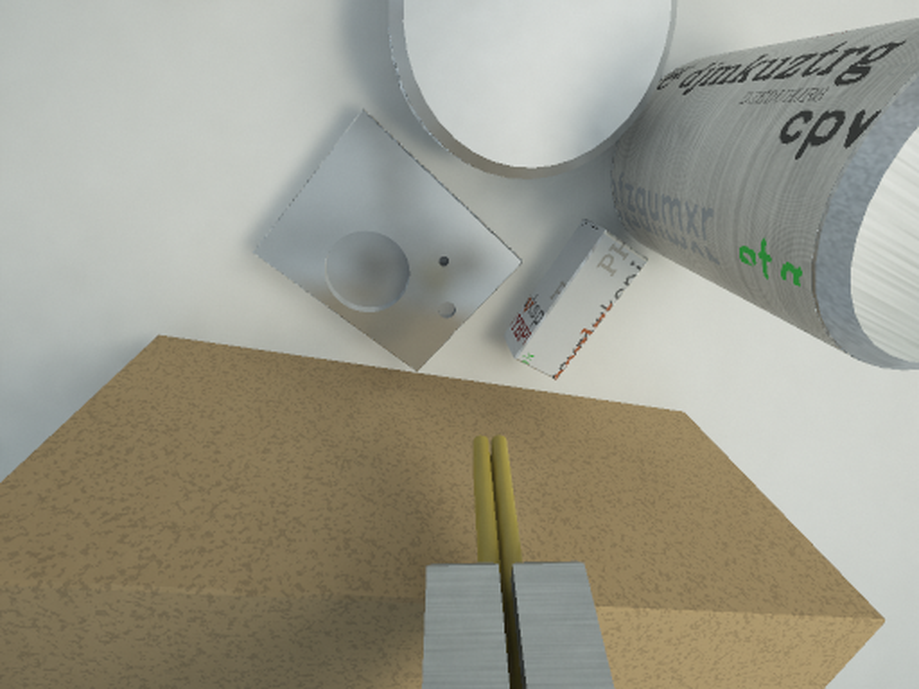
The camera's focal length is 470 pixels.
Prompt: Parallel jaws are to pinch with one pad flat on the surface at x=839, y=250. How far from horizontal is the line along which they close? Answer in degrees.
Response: 45 deg

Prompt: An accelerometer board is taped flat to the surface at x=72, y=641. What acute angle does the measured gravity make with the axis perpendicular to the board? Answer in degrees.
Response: 0 deg

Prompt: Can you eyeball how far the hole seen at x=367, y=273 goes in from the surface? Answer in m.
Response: 0.005 meters

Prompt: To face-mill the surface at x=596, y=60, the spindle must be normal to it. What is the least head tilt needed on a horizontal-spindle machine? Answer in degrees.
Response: 90 deg

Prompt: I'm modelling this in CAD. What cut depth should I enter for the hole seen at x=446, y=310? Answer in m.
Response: 0.003 meters

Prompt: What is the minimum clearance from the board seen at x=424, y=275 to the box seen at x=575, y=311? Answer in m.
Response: 0.016 meters

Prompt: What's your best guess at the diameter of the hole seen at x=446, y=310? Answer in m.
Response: 0.007 meters

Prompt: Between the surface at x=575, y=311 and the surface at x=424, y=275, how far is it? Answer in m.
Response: 0.061 meters

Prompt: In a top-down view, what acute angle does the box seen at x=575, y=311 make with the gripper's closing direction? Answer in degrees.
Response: 58 deg

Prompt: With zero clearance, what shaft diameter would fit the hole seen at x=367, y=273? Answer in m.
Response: 0.032 meters

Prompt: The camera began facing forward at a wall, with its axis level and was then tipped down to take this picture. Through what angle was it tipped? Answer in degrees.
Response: 63 deg

